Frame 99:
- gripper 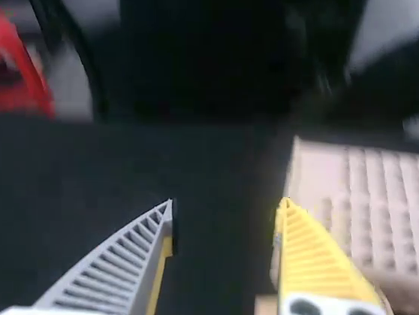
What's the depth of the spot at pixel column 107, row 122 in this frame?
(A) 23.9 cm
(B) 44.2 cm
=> (B)
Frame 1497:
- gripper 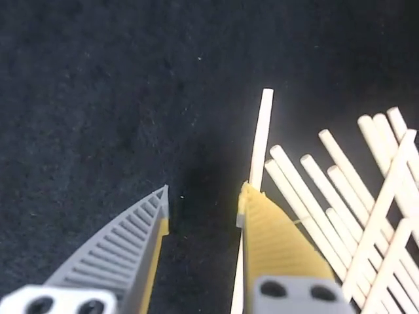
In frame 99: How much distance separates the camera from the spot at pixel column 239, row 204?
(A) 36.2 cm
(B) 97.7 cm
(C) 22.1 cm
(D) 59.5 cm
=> (A)
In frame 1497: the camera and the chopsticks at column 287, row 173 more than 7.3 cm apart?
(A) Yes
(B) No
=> (A)
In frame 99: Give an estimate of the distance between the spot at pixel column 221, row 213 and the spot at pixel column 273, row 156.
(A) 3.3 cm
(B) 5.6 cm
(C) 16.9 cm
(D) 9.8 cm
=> (D)
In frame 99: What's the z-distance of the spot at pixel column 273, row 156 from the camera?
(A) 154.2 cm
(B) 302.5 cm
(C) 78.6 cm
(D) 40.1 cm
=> (D)
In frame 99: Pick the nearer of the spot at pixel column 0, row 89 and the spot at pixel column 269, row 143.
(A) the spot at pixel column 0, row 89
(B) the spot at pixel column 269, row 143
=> (B)
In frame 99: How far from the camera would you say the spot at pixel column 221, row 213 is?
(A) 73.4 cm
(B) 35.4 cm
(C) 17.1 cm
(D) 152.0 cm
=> (B)
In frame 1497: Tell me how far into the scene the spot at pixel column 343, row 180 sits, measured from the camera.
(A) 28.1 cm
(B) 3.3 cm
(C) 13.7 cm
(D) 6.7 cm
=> (C)
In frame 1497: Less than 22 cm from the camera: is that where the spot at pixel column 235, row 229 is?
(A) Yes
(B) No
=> (A)
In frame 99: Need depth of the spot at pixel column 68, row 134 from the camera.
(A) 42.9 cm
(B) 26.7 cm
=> (A)
